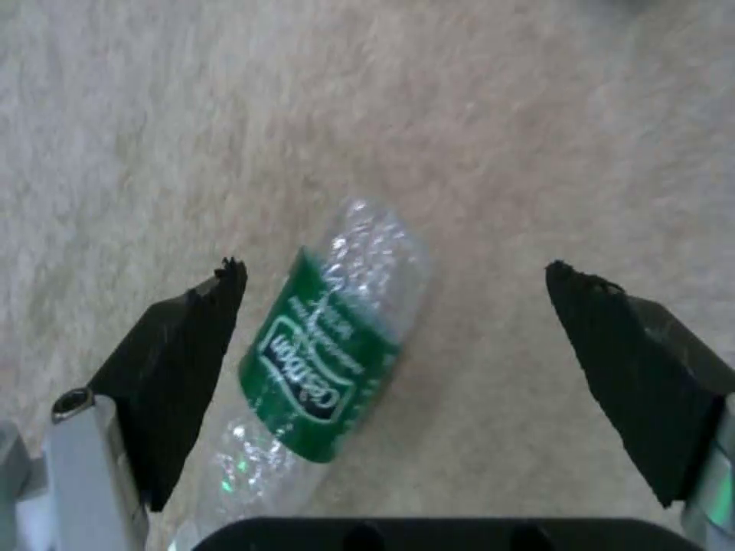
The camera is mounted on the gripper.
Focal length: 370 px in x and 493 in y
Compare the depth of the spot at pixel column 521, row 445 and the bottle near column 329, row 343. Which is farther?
the spot at pixel column 521, row 445
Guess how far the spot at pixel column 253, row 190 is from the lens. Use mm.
230 mm
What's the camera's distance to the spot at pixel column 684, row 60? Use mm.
202 mm
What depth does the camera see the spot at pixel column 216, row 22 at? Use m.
0.246 m
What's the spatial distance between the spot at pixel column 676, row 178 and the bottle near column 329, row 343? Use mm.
195 mm
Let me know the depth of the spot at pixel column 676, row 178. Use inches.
7.7 in
